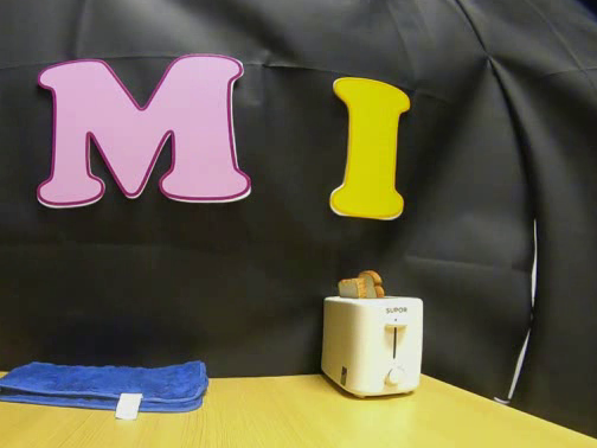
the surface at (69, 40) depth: 61.0 cm
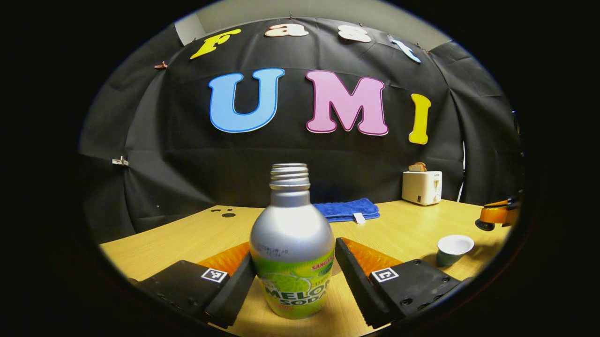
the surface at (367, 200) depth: 56.8 cm
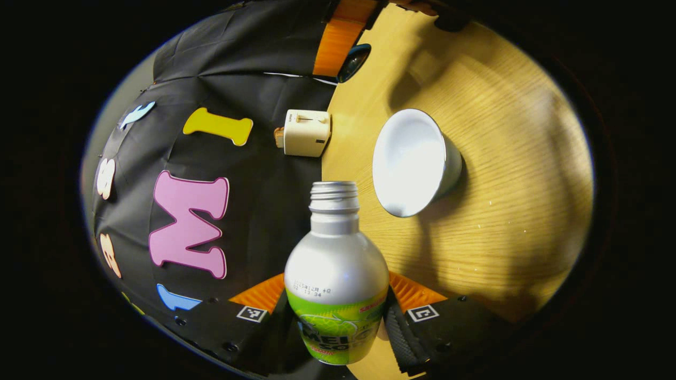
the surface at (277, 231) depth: 47.8 cm
